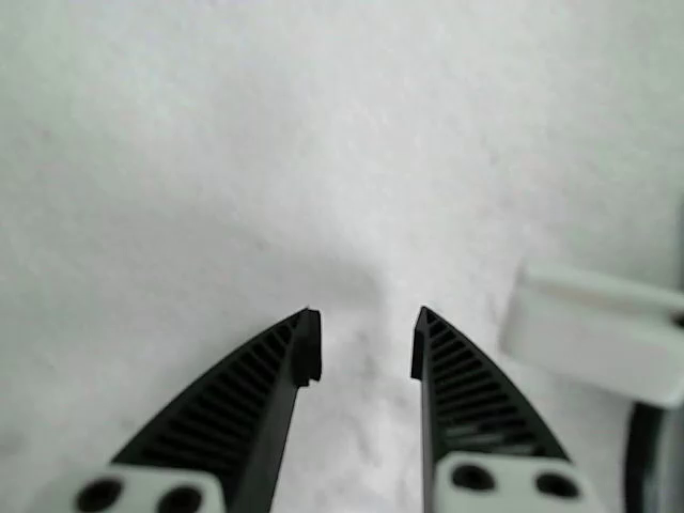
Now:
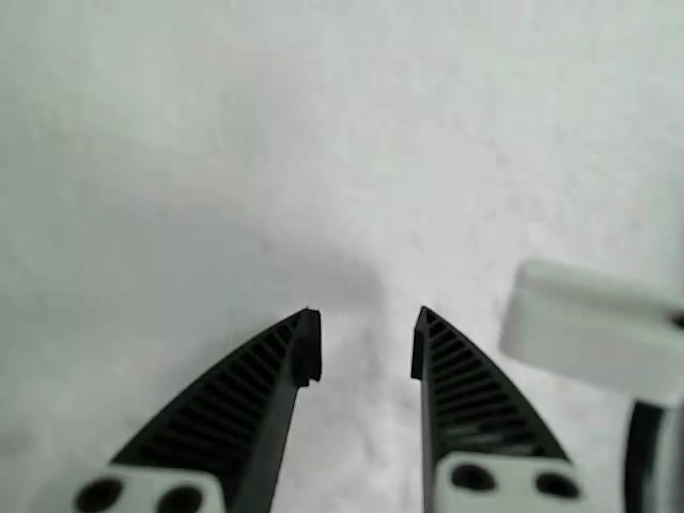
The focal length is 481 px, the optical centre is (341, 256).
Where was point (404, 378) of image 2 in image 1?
[401, 378]
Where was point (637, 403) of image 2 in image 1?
[637, 403]
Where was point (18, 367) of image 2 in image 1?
[15, 366]
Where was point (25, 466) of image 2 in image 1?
[22, 466]
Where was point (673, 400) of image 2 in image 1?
[674, 400]
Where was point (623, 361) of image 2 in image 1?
[623, 361]
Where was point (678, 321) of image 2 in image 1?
[678, 321]
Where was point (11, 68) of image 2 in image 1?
[6, 68]
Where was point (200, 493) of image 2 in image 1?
on the gripper
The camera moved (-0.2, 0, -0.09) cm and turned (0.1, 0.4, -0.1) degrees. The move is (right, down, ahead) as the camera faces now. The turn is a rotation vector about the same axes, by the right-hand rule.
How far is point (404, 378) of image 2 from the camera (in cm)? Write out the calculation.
Match in image 1: (401, 378)
Lens distortion: small
Corrected for the turn = (401, 378) rotated by (-0.1, -0.4, 0.1) degrees = (397, 379)
Shift in x = 397 − 404 = -7 px, too small to triangulate
Depth ≈ 14.7 cm
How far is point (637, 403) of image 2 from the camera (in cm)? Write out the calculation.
Match in image 1: (637, 403)
Lens distortion: small
Corrected for the turn = (637, 403) rotated by (-0.1, -0.4, 0.1) degrees = (632, 404)
Shift in x = 632 − 637 = -5 px, too small to triangulate
Depth ≈ 15.1 cm
